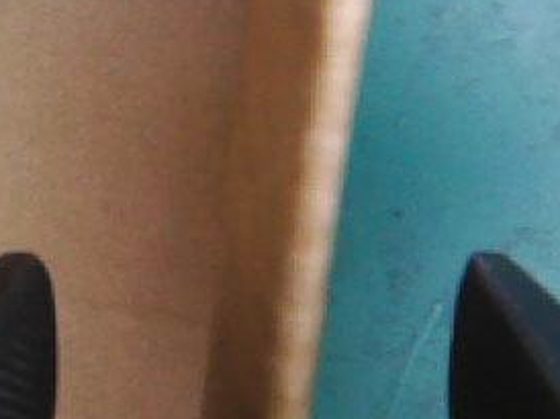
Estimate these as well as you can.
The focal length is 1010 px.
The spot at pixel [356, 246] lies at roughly 18 cm from the camera.
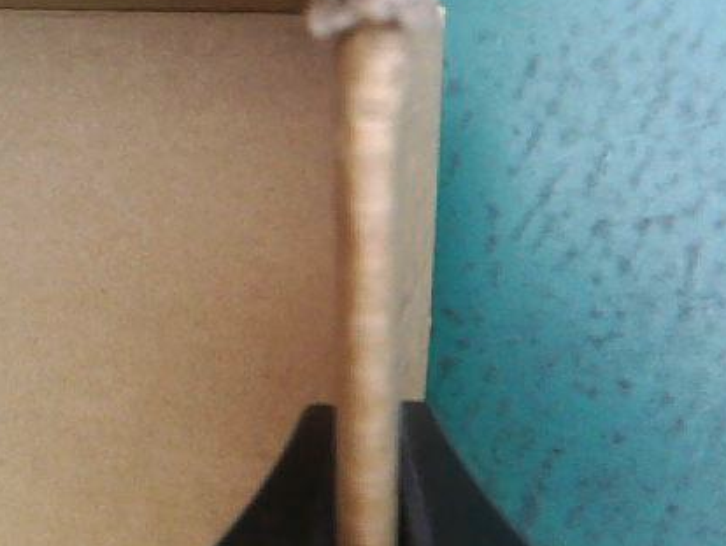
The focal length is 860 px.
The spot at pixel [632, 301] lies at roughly 20 cm from the camera.
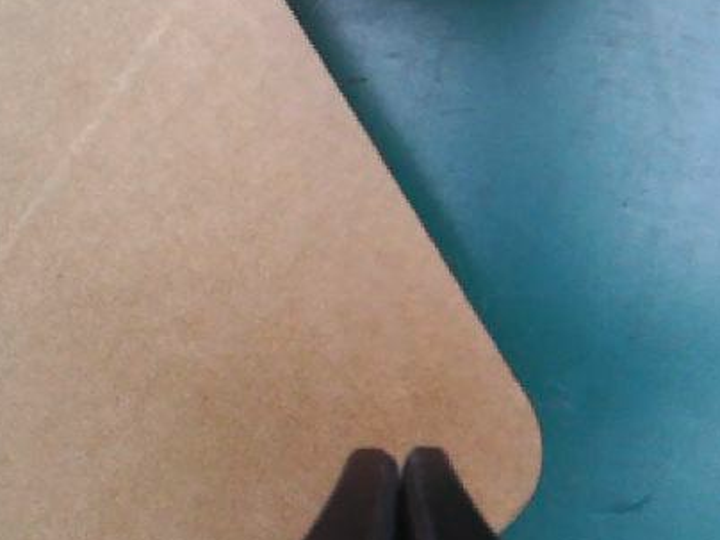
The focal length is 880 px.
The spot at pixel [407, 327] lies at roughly 15 cm from the camera.
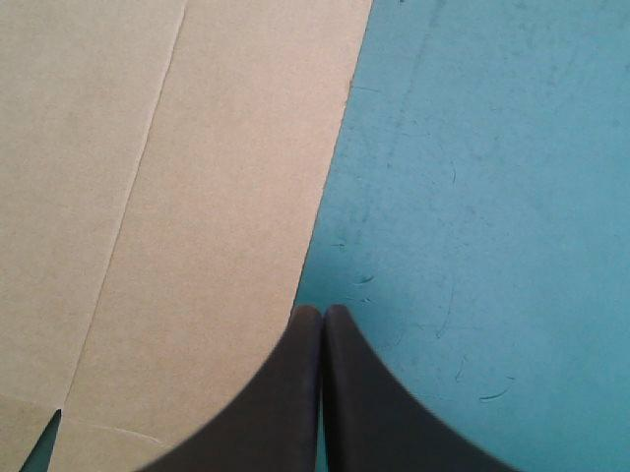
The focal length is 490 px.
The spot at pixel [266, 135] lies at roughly 26 cm from the camera.
